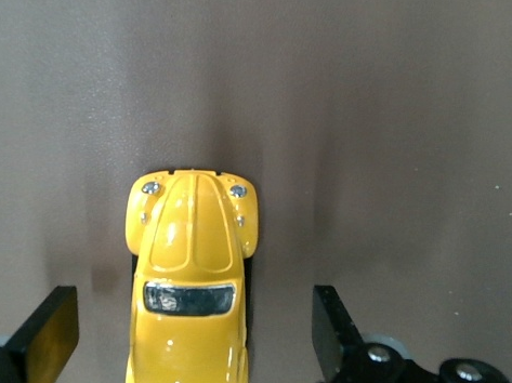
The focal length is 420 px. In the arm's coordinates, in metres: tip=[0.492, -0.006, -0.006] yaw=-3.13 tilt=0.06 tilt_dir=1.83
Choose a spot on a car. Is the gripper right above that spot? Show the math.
Car: pixel (188, 282)
Going straight down, the gripper lands at: (195, 295)
Offset right in the picture: about -0.001 m
Offset up in the picture: about 0.019 m
Picture right, in the arm's axes = (cos(yaw), sin(yaw)) = (cos(-3.13), sin(-3.13)) = (-1.000, -0.012)
Picture up, in the arm's axes = (-sin(yaw), cos(yaw)) = (0.012, -1.000)
Move = offset right * picture right + offset up * picture up = -0.001 * (-1.000, -0.012) + 0.019 * (0.012, -1.000) = (0.001, -0.019) m
Goal = tip + move = (0.492, -0.006) + (0.001, -0.019) = (0.493, -0.025) m
Length of the move = sqrt(0.001^2 + (-0.019)^2) = 0.019 m
Lined up (within 0.02 m)? 0.019 < 0.02, so yes
